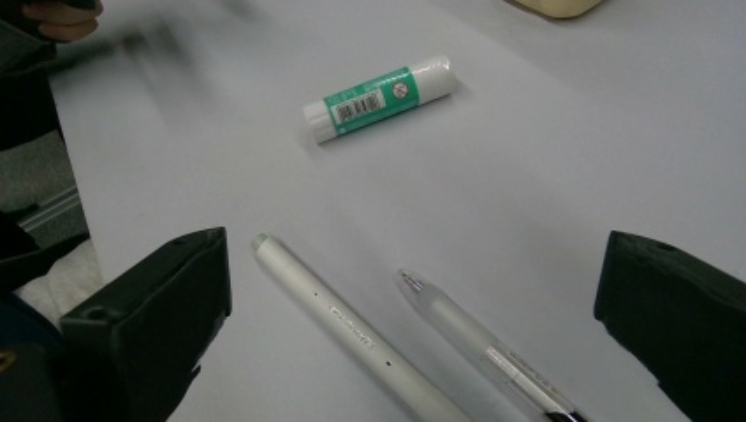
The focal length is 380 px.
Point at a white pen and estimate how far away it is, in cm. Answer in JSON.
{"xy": [490, 356], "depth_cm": 16.4}
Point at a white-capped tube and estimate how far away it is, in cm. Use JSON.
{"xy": [405, 88], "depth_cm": 23.7}
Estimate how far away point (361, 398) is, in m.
0.165
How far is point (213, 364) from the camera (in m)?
0.184
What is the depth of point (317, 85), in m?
0.283
